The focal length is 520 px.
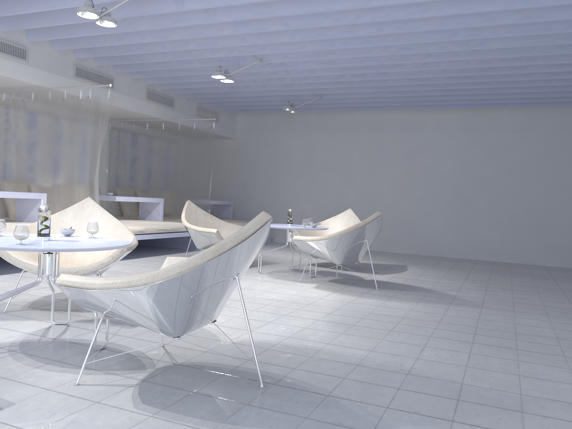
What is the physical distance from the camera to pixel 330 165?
9680mm

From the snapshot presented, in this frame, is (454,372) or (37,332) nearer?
(454,372)

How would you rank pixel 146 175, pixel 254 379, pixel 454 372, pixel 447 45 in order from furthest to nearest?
1. pixel 146 175
2. pixel 447 45
3. pixel 454 372
4. pixel 254 379

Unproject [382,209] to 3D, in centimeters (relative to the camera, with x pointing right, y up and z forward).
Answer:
(173, 8, 929)

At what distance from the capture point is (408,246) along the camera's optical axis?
29.9 feet

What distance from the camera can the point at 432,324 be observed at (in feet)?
11.8

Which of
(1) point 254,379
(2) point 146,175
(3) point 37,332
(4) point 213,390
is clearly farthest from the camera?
(2) point 146,175

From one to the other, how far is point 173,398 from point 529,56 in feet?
17.8

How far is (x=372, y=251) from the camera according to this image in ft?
30.3

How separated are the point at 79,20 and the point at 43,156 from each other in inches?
68.1

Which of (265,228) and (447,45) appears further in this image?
(447,45)

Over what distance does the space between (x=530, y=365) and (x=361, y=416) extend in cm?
128

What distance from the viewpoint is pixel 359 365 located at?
2.61 meters

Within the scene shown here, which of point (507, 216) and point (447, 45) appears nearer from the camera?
point (447, 45)

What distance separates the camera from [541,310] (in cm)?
436

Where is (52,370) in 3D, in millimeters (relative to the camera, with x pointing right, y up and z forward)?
(-1036, -693, 2287)

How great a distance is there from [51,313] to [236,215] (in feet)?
24.4

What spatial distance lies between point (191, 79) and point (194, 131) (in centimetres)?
79

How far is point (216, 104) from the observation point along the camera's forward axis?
9.31 m

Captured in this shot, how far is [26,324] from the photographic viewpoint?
305cm

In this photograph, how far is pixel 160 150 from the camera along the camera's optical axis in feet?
26.5

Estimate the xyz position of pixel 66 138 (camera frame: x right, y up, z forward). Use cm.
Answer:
(-250, 86, 588)

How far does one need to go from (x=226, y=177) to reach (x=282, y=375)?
8376 mm
